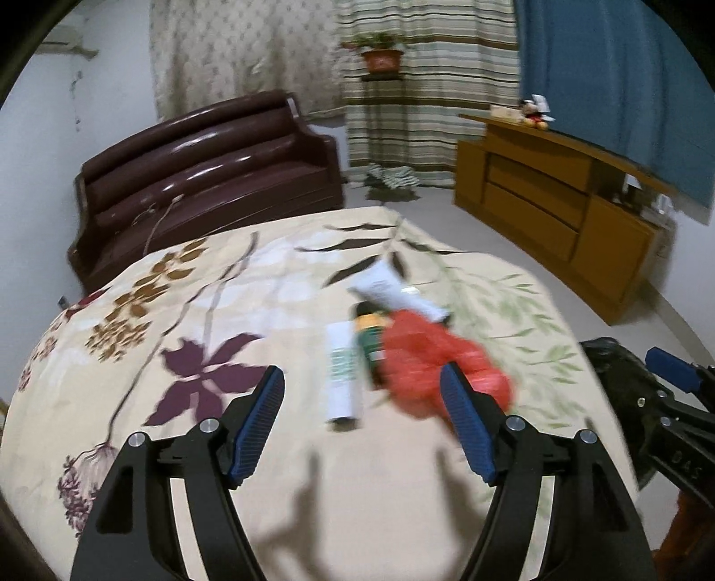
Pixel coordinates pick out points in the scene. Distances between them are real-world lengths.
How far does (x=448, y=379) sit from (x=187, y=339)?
241 mm

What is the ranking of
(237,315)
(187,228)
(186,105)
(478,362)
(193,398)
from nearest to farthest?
(478,362), (193,398), (237,315), (187,228), (186,105)

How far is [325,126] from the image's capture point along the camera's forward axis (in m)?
2.004

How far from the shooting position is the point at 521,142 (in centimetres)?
102.1

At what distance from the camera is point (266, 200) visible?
1.510 metres

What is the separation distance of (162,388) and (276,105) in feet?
7.452

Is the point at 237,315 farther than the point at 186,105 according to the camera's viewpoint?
No

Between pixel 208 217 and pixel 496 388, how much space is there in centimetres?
160.1

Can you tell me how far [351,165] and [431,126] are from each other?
75.4 centimetres

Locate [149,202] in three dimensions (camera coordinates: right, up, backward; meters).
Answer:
(-1.444, 0.670, -1.365)

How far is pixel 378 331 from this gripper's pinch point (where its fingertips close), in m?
0.070

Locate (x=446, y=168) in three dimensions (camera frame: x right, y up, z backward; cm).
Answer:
(68.4, 107.0, -196.4)

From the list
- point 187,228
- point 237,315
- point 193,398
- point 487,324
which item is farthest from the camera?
point 187,228

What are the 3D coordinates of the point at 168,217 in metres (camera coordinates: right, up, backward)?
(-1.158, 0.498, -1.292)

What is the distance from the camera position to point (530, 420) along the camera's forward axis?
0.149m

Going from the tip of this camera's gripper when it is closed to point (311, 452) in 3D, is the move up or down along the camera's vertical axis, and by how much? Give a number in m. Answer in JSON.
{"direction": "down", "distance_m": 0.061}

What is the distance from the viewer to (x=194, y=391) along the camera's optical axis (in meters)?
0.184

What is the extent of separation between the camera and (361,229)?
389mm

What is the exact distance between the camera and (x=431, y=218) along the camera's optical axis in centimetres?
167.3

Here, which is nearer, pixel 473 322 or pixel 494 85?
pixel 473 322

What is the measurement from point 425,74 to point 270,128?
1258 millimetres

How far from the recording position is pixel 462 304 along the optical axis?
0.241 metres

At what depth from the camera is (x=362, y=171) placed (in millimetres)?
2115

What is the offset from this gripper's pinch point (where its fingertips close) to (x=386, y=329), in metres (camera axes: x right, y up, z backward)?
(0.017, 0.016, -0.049)

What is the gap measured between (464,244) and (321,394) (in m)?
1.428

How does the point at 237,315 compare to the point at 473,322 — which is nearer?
the point at 473,322

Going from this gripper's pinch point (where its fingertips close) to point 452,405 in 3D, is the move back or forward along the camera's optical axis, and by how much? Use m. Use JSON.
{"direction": "back", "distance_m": 0.036}
